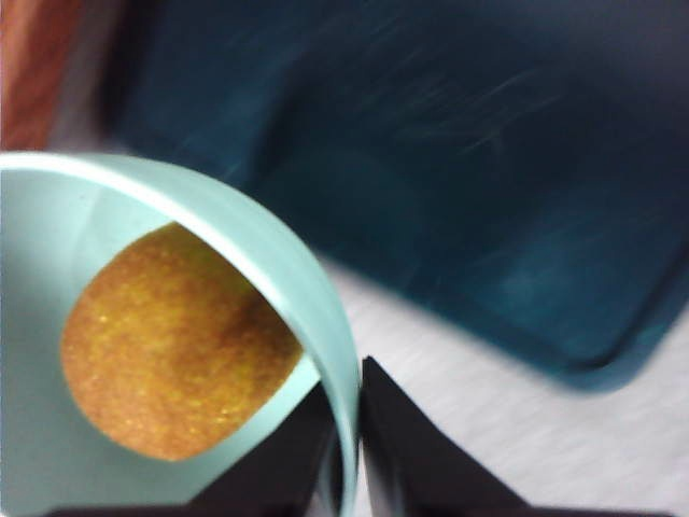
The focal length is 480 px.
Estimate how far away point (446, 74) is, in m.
0.195
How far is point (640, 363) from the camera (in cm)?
20.9
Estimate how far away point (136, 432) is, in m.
0.116
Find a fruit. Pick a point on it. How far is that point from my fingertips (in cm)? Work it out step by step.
Where the fingertips would meet: at (357, 373), depth ≈ 12.3 cm
Fruit: at (176, 349), depth ≈ 10.9 cm
Forward = object depth - fingertip depth = 10.9 - 12.3 = -1.4 cm
Right of the fingertips ≈ -4.1 cm
Down from the fingertips ≈ -0.9 cm
Total distance = sqrt(forward^2 + right^2 + down^2) = sqrt((-1.4)^2 + (-4.1)^2 + (-0.9)^2) = 4.4 cm
